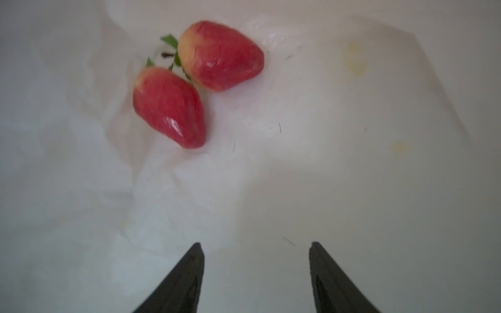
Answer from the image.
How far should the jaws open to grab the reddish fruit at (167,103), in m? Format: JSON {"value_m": 0.046}
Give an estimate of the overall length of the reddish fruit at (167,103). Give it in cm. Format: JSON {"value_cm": 7.0}
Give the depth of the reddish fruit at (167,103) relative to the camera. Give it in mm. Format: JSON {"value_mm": 141}
